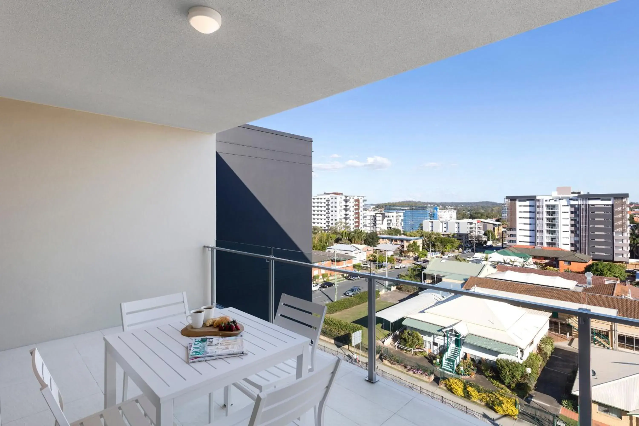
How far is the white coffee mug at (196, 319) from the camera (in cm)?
188.1
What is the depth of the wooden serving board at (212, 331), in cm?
182.9
